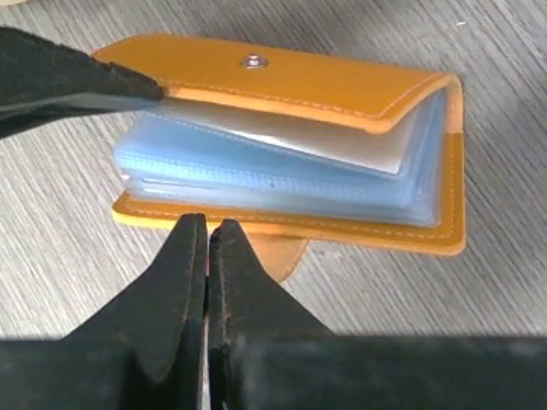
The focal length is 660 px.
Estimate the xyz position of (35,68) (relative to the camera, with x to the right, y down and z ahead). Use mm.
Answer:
(-50, -29, 133)

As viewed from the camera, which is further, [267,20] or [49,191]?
[49,191]

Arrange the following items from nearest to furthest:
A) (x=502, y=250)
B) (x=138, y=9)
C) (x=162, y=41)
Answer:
(x=162, y=41) → (x=502, y=250) → (x=138, y=9)

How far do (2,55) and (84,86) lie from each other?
0.090 feet

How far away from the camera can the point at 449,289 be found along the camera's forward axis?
239 millimetres

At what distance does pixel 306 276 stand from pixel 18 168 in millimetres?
138

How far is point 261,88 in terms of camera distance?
18.4cm

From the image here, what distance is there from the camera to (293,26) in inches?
9.54

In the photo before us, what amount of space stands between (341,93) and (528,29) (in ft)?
0.263

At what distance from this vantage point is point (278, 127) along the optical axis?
18.3 cm

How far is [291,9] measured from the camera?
242 millimetres

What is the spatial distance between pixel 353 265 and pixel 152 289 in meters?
0.157

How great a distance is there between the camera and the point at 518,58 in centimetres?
22.2

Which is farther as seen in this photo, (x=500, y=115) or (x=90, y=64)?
(x=500, y=115)

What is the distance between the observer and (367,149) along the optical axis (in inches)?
7.06

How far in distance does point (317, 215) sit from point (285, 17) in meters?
0.093

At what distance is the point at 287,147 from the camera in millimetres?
182

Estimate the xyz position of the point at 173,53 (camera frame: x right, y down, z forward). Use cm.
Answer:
(-3.2, -4.8, 20.4)

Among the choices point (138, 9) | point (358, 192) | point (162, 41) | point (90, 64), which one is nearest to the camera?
point (90, 64)

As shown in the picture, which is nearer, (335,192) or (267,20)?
(335,192)

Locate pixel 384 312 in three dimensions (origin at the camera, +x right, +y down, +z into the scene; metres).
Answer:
(0.040, 0.039, 0.246)

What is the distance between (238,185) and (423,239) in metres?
0.052

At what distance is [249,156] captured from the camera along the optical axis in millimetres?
189
